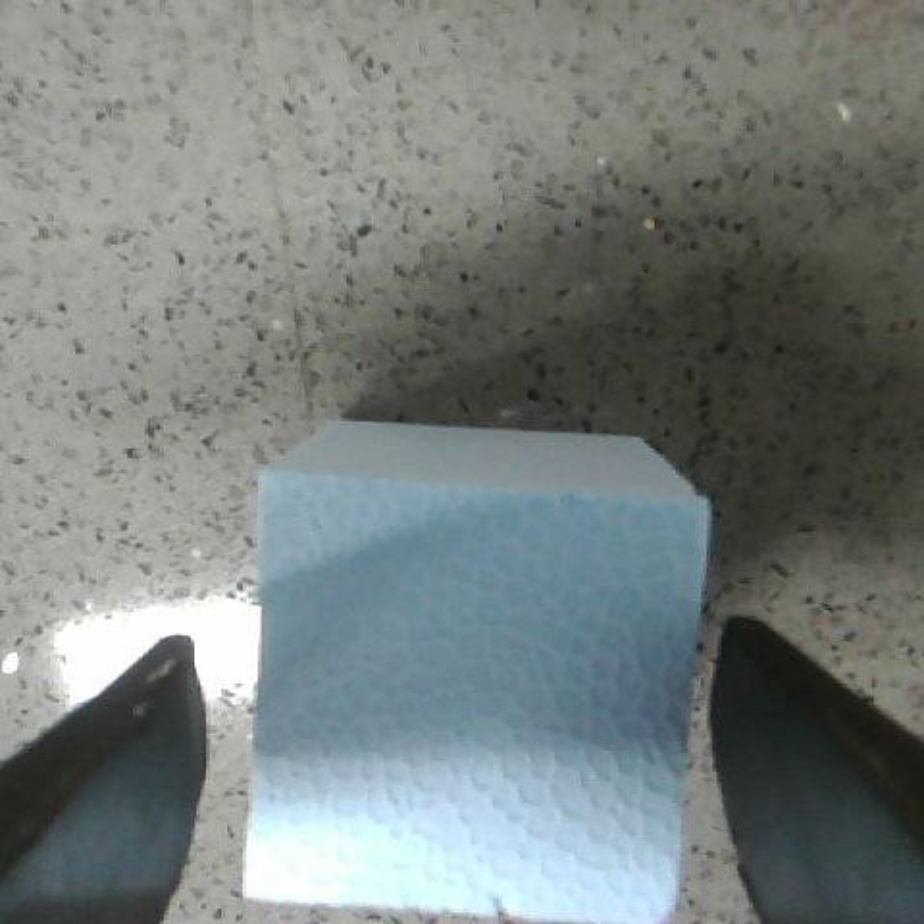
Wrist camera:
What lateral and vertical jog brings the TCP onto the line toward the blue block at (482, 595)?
right by 0.0 centimetres, then up by 0.6 centimetres
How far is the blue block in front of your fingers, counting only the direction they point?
1.5 centimetres
